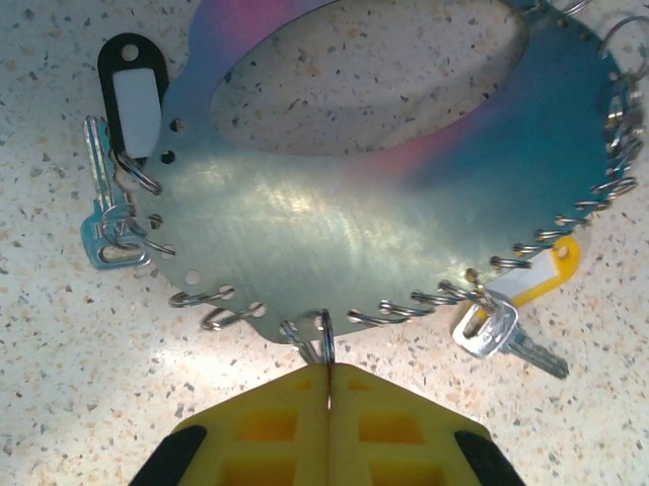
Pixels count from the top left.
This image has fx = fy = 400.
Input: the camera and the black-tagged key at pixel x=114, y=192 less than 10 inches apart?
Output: Yes.
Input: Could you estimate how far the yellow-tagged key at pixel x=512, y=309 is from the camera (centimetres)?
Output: 15.5 centimetres.
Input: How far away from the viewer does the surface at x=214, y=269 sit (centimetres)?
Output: 14.1 centimetres.
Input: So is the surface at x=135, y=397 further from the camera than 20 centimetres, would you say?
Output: No.
